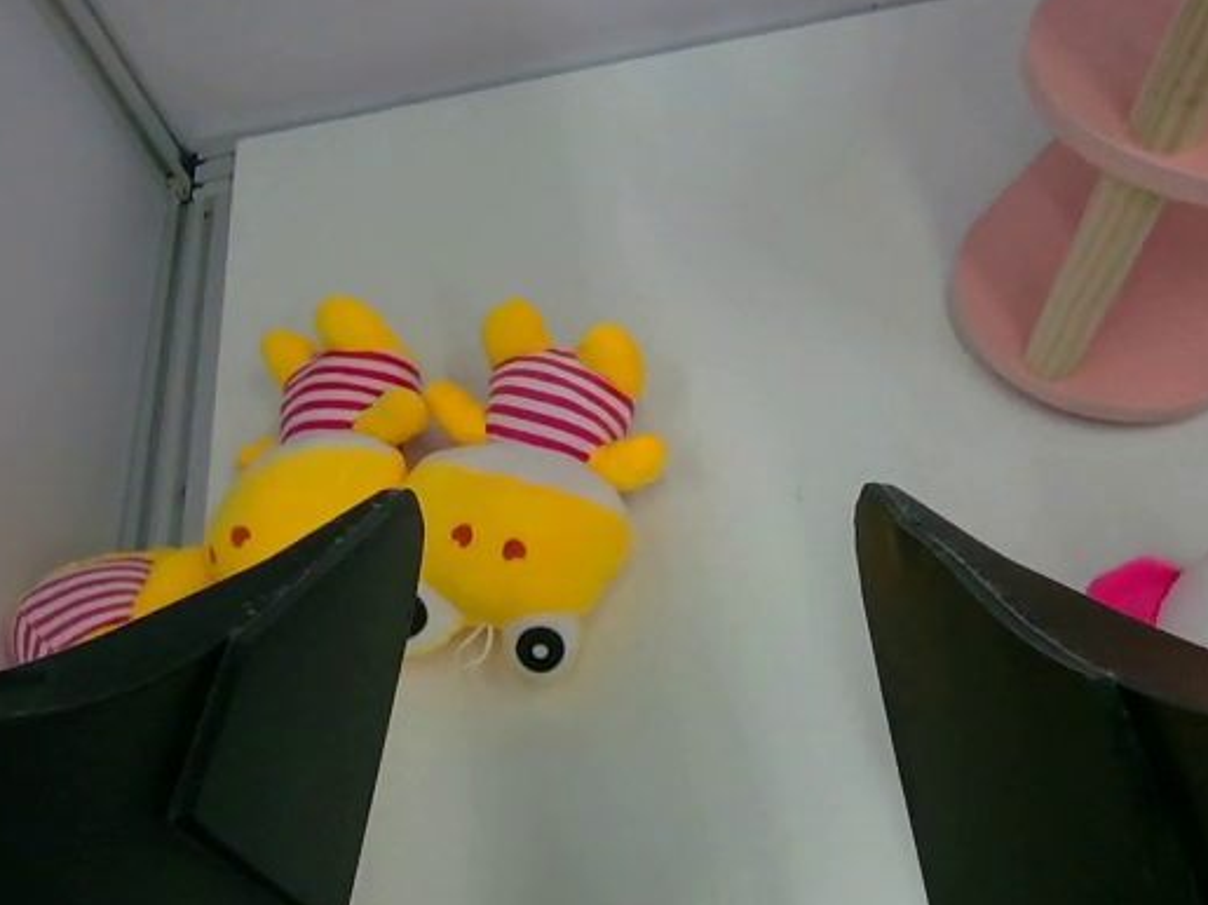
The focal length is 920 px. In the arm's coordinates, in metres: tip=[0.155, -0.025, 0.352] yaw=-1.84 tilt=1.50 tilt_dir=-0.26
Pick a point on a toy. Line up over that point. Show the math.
Toy: at (526, 514)
Where the gripper would land: (710, 867)
Error right in the picture ≈ -0.080 m
Error up in the picture ≈ 0.142 m
Picture right, in the arm's axes = (cos(yaw), sin(yaw)) = (cos(-1.84), sin(-1.84)) = (-0.266, -0.964)
Picture up, in the arm's axes = (-sin(yaw), cos(yaw)) = (0.964, -0.266)
Move = error right * picture right + error up * picture up = -0.080 * (-0.266, -0.964) + 0.142 * (0.964, -0.266) = (0.158, 0.039) m
Target = tip + move = (0.155, -0.025) + (0.158, 0.039) = (0.313, 0.014) m
Distance to move = sqrt(0.158^2 + 0.039^2) = 0.163 m
Already lined up (within 0.02 m)? 0.163 >= 0.02, so no
